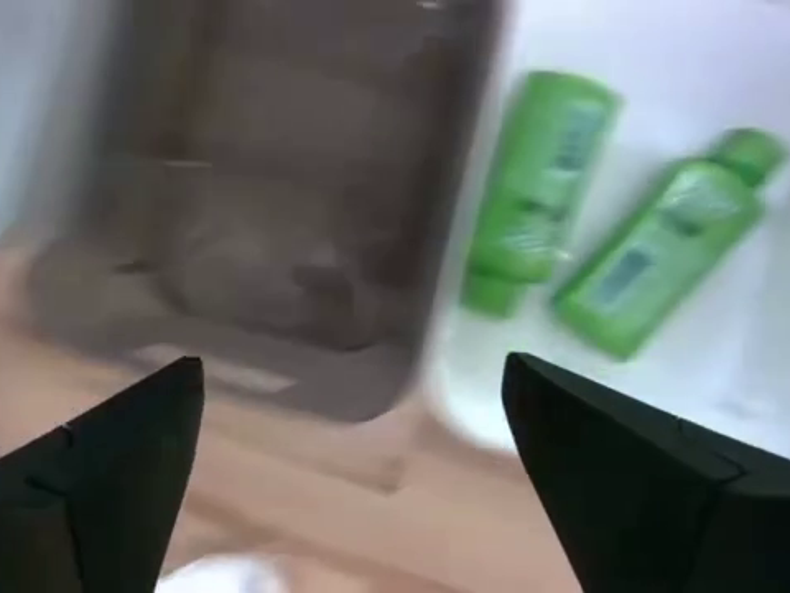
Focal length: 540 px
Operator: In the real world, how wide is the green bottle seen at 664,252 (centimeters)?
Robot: Approx. 3.4 cm.
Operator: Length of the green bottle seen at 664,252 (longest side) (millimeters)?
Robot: Approx. 101 mm.
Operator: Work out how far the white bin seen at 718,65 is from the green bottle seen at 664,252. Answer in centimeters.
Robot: Approx. 9.1 cm.
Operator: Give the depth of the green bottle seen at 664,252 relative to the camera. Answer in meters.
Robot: Approx. 0.202 m.
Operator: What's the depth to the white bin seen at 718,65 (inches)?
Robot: Approx. 8.8 in.
